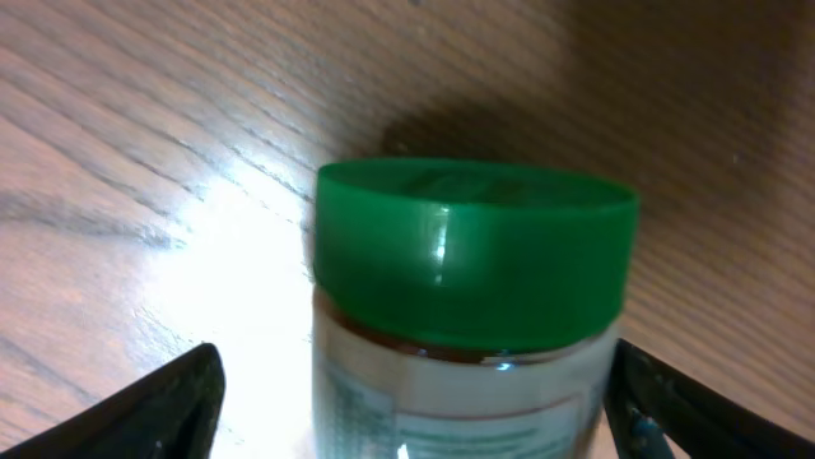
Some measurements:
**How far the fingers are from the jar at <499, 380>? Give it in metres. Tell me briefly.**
0.024 meters, roughly.

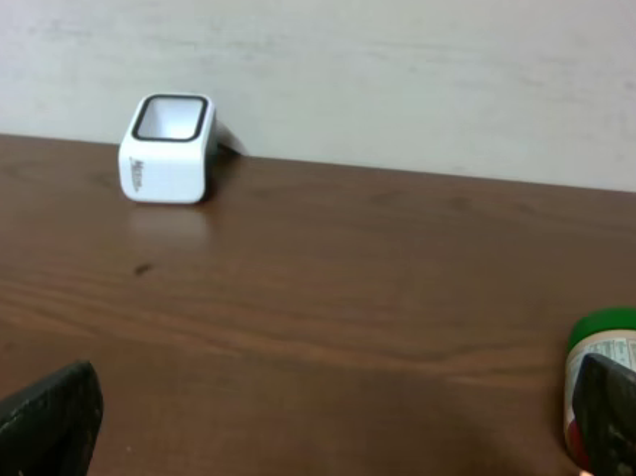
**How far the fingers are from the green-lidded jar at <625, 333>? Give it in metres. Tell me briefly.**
0.246 meters, roughly.

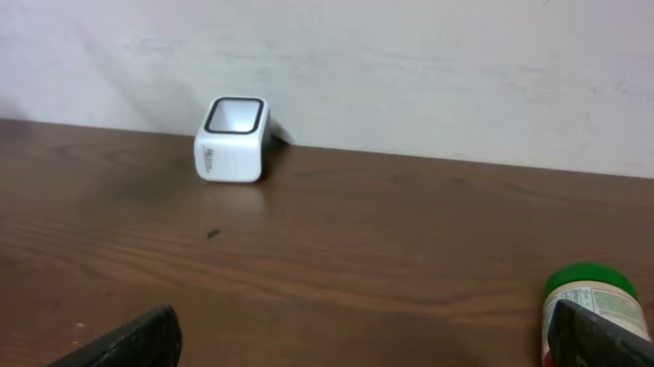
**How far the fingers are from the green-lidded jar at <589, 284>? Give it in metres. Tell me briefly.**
0.246 meters, roughly.

